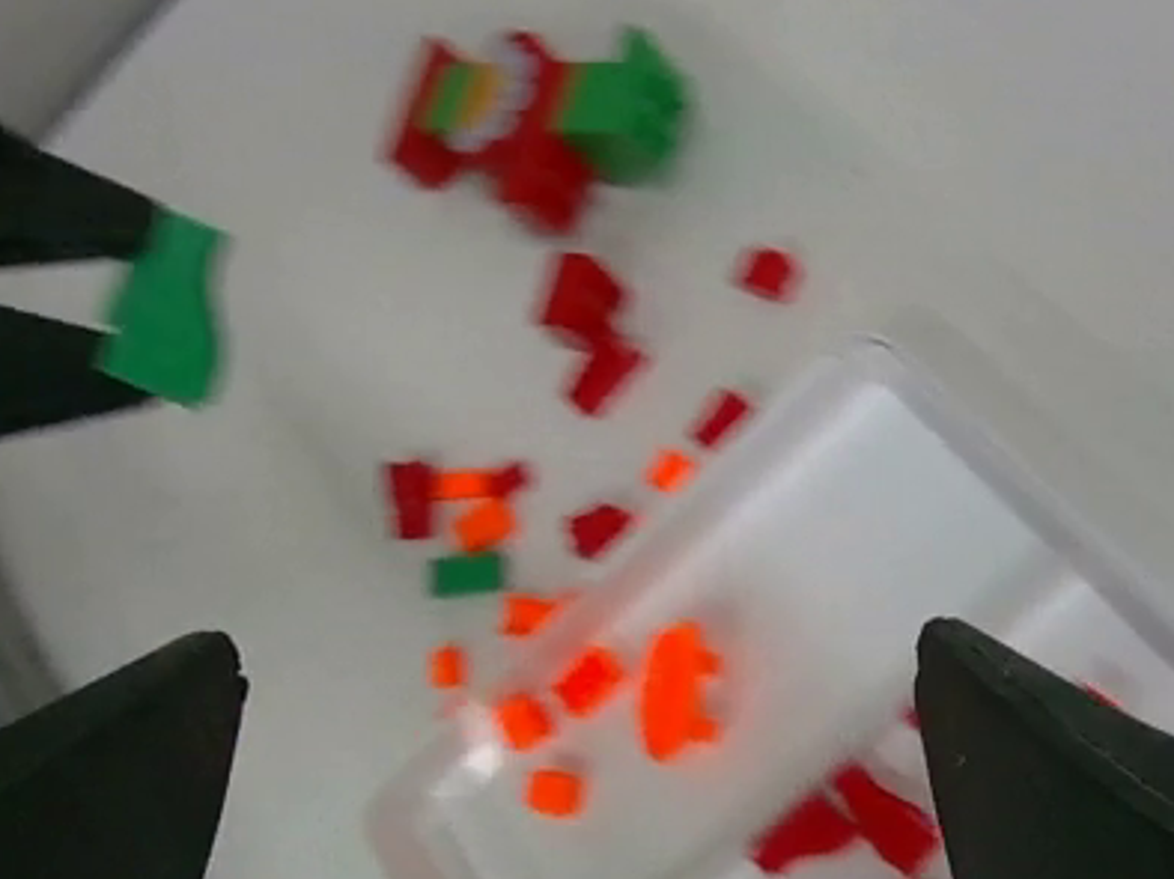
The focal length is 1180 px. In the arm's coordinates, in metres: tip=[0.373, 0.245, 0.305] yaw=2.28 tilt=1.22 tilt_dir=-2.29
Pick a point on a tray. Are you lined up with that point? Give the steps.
Tray: at (850, 537)
Spot straight below the gripper: (914, 793)
Gap right in the picture: about -0.014 m
Gap up in the picture: about 0.090 m
Picture right, in the arm's axes = (cos(yaw), sin(yaw)) = (cos(2.28), sin(2.28)) = (-0.651, 0.759)
Picture up, in the arm's axes = (-sin(yaw), cos(yaw)) = (-0.759, -0.651)
Move = gap right * picture right + gap up * picture up = -0.014 * (-0.651, 0.759) + 0.090 * (-0.759, -0.651) = (-0.059, -0.069) m
New position = tip + move = (0.373, 0.245) + (-0.059, -0.069) = (0.314, 0.176) m
Distance to move = sqrt((-0.059)^2 + (-0.069)^2) = 0.091 m
Lined up (within 0.02 m)? 0.091 >= 0.02, so no
